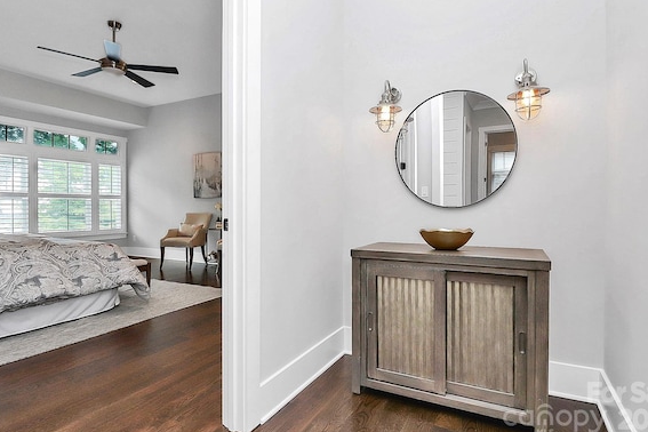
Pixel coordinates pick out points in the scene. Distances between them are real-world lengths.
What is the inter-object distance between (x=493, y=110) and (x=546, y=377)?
52.9 inches

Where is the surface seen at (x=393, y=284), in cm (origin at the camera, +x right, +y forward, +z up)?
(35, 181, -34)

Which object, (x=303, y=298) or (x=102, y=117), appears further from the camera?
(x=102, y=117)

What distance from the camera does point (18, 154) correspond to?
19.3 feet

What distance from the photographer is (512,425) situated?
1592mm

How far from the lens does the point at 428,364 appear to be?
174cm

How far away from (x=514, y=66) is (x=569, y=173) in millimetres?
638

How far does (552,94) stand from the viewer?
5.99 feet

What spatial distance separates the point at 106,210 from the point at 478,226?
23.1 feet

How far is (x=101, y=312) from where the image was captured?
3.36 meters

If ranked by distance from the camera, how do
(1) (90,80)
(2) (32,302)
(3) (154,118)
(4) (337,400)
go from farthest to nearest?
1. (3) (154,118)
2. (1) (90,80)
3. (2) (32,302)
4. (4) (337,400)

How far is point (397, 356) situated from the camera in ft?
5.97

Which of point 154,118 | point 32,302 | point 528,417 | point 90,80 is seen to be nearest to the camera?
point 528,417

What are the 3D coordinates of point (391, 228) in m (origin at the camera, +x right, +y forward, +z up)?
(0.43, 2.28, -0.07)

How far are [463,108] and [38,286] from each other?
3203mm

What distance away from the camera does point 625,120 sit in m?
1.41

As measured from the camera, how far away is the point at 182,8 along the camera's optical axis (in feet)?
11.3

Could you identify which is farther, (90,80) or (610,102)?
(90,80)

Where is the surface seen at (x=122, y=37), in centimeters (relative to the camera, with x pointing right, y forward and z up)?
(-220, 403, 196)

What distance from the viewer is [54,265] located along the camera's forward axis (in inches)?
118

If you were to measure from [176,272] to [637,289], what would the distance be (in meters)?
5.25

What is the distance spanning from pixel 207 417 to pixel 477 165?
1864 millimetres

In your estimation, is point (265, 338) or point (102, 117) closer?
point (265, 338)
